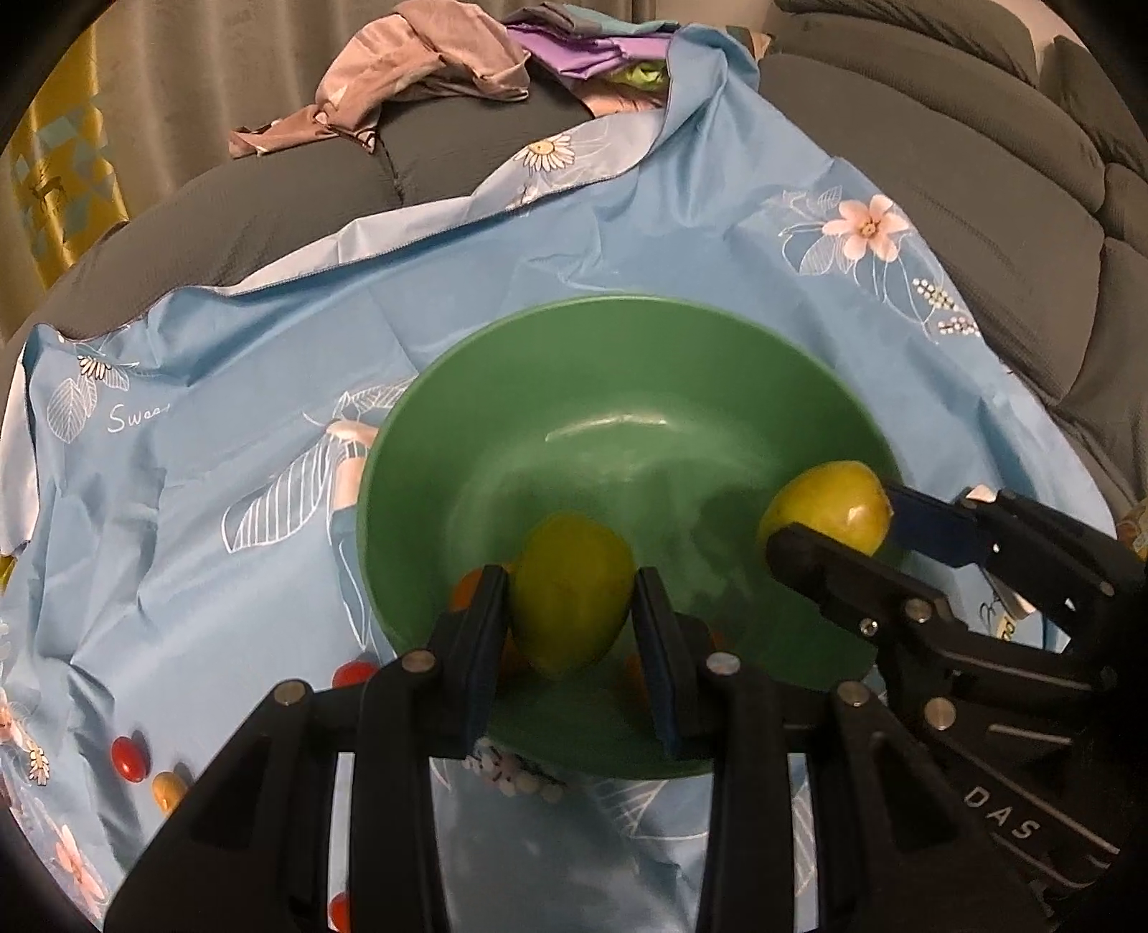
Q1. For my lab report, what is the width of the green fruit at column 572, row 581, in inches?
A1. 1.2

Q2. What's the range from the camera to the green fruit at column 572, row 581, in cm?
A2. 9.9

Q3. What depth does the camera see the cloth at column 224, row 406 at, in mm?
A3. 293

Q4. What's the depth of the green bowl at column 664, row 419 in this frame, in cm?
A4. 24.3

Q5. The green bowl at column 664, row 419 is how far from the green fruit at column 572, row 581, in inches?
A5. 6.4

